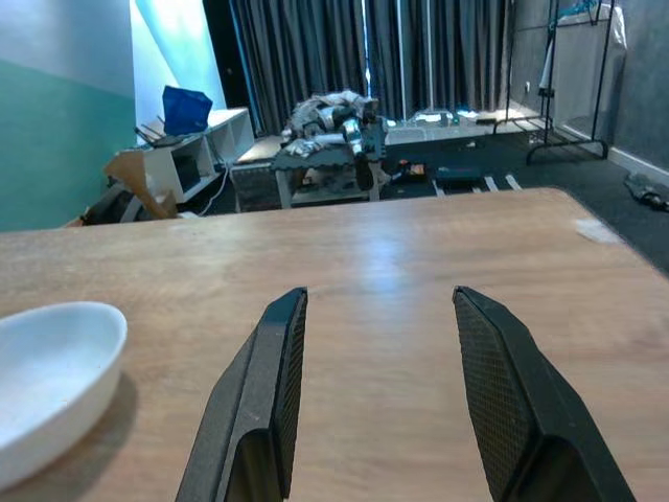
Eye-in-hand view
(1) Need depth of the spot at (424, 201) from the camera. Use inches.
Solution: Around 22.1 in
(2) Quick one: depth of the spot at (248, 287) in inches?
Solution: Around 16.3 in
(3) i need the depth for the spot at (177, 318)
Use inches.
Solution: Around 14.9 in
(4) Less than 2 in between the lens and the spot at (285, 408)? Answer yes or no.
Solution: No
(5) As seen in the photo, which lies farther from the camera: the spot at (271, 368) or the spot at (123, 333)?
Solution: The spot at (123, 333)
